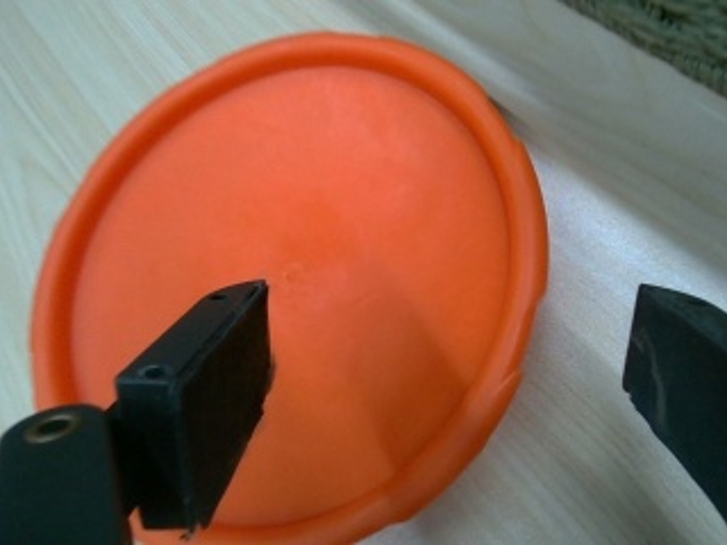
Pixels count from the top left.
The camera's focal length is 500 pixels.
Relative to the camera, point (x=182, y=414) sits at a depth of 65mm.
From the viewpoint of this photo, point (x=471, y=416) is 105mm away.
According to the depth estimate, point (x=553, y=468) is 114mm from the camera.
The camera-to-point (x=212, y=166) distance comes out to 167mm.
